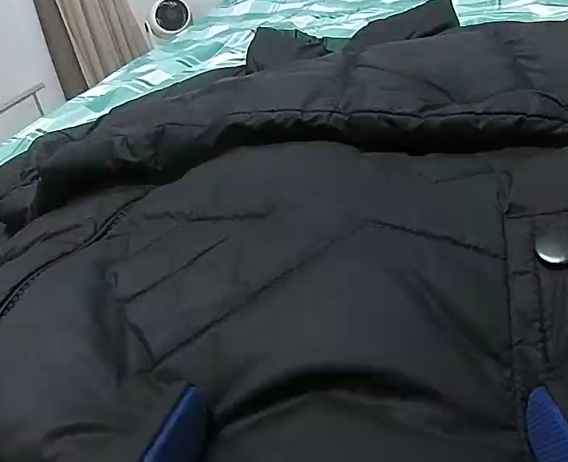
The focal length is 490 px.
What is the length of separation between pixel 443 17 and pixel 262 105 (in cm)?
27.5

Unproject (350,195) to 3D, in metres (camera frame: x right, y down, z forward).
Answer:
(0.022, -0.012, 0.162)

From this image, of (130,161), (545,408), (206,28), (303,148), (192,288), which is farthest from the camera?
(206,28)

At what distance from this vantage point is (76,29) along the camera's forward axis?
2.094m

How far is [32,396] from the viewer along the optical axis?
4.75 inches

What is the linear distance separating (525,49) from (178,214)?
21.9cm

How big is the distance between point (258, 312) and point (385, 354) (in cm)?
3.7

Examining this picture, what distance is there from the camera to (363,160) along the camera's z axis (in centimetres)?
18.1

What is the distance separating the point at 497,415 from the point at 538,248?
0.157ft

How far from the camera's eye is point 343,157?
18.5 centimetres

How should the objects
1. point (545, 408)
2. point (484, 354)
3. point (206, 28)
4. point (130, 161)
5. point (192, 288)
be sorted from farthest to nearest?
point (206, 28), point (130, 161), point (192, 288), point (484, 354), point (545, 408)

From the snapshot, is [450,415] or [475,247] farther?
[475,247]

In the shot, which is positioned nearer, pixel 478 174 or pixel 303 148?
pixel 478 174

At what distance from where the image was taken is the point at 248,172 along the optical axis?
0.639 ft

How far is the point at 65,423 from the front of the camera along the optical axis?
112 mm

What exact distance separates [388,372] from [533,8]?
0.691 meters

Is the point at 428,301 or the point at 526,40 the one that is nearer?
the point at 428,301

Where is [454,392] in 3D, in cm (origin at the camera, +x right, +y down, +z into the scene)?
(3.7, 3.6, 10.0)

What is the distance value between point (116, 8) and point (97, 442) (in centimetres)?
262.3

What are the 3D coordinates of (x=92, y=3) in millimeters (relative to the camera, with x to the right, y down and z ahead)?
(-994, -1120, 2134)

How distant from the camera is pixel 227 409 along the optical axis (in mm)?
111

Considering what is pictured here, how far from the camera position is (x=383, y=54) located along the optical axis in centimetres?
27.3

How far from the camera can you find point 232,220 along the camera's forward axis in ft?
0.563
